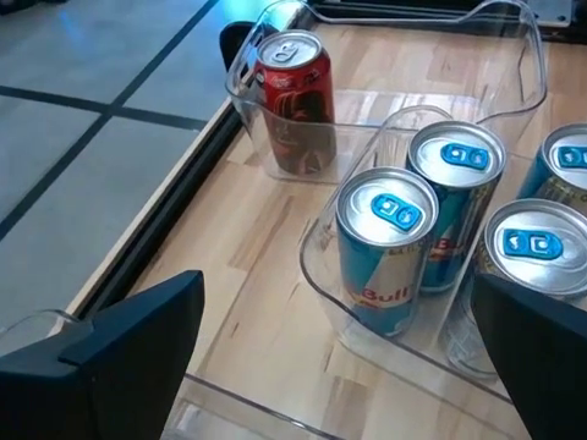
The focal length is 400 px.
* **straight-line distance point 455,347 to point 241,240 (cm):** 20.6
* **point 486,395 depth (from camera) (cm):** 26.9
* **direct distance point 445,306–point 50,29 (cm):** 318.8
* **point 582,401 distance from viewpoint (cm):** 6.9
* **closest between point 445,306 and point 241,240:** point 445,306
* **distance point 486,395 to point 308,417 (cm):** 12.5
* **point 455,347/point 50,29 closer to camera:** point 455,347
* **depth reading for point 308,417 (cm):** 27.8
